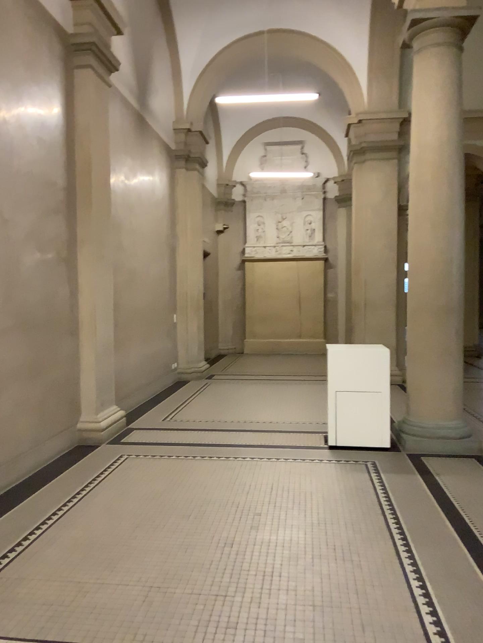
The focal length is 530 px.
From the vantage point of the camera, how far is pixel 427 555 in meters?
3.06

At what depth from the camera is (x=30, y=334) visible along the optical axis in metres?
4.64

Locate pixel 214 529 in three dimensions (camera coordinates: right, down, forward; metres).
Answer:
(-0.18, 1.36, 3.43)

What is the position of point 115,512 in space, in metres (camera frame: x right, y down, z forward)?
(-0.88, 1.35, 3.71)

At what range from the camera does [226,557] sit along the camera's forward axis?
3.07 meters

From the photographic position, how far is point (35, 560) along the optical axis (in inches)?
121

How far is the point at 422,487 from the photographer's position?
4.10 m

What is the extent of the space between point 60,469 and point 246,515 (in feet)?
6.18

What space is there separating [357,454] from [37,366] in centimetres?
303

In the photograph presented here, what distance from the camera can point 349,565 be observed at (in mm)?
2967

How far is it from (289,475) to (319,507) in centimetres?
73

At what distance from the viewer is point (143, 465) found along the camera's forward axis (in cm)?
476

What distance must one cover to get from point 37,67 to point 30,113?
17.7 inches

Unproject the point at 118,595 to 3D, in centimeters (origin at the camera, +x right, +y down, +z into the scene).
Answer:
(-63, 140, 270)

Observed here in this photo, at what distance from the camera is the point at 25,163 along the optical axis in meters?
4.55

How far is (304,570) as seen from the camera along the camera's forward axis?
115 inches
